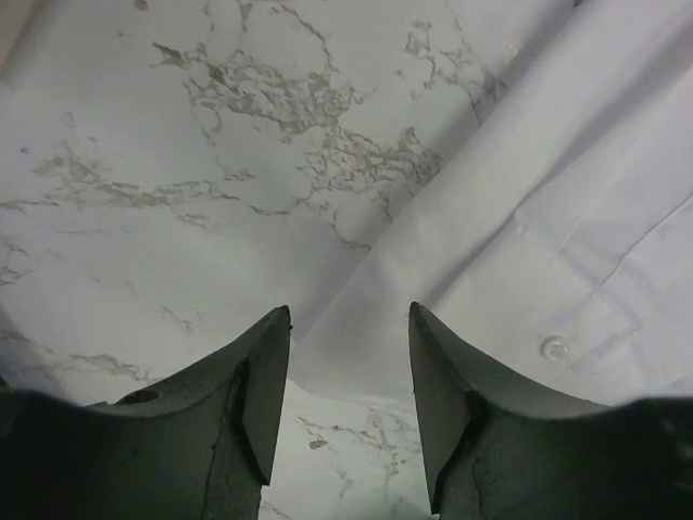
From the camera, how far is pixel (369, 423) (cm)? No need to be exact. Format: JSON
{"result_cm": 23}
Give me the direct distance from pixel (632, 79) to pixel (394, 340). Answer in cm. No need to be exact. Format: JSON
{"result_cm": 14}
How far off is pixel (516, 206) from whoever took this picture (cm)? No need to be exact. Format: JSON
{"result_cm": 17}
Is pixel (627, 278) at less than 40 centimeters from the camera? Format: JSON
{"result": true}
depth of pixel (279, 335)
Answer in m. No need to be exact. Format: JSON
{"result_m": 0.12}
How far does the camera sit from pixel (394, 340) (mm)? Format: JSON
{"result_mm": 188}
